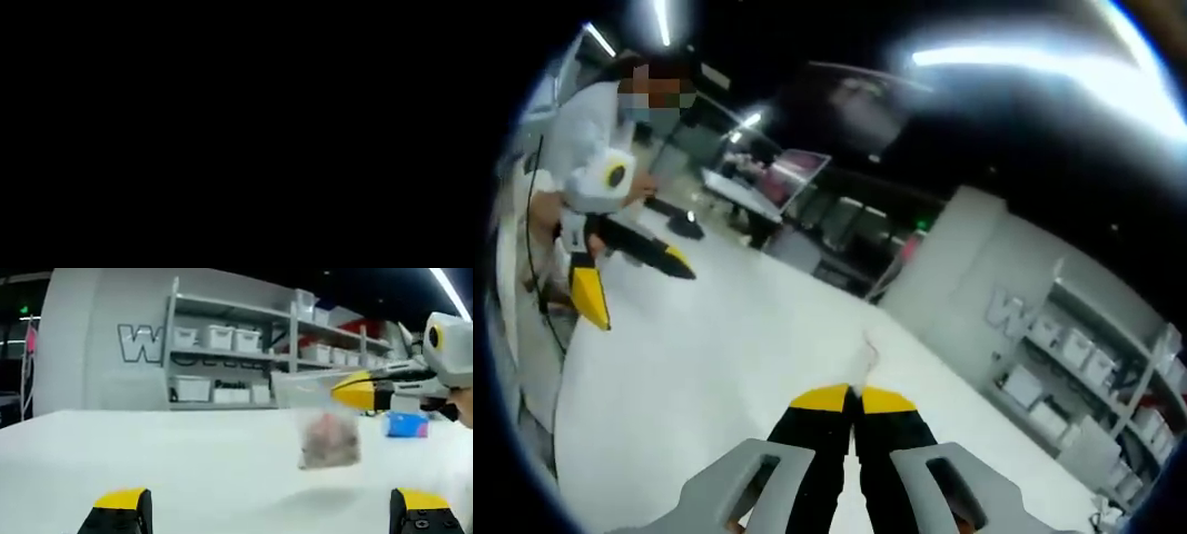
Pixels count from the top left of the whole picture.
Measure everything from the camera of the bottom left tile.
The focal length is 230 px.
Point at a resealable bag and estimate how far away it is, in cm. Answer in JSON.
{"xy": [322, 423], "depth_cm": 26.1}
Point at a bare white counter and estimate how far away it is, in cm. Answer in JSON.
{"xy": [244, 490], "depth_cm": 26.8}
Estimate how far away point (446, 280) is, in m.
2.344
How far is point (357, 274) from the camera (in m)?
3.350
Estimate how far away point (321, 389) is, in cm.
26.2
